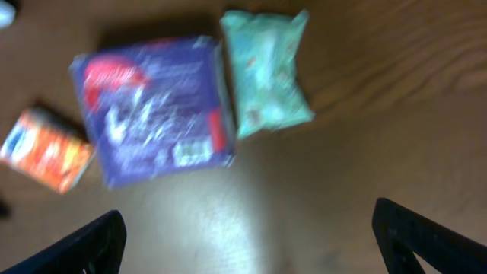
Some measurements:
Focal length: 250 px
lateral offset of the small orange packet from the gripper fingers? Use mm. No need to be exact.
207 mm to the left

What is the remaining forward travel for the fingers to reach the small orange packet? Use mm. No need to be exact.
about 153 mm

